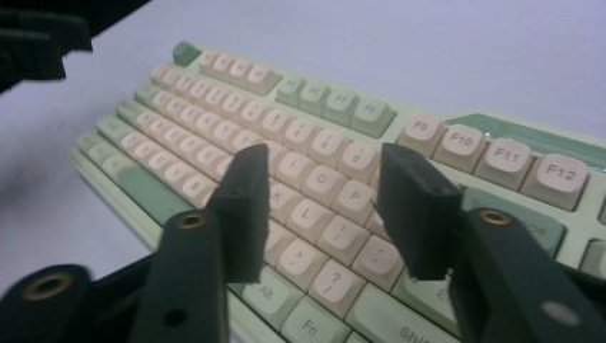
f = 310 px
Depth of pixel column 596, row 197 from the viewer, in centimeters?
11.6

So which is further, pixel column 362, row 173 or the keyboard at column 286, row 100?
keyboard at column 286, row 100

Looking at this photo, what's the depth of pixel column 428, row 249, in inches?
3.0

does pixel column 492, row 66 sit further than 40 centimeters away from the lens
No.

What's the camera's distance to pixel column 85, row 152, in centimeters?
22.2

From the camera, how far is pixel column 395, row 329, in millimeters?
109

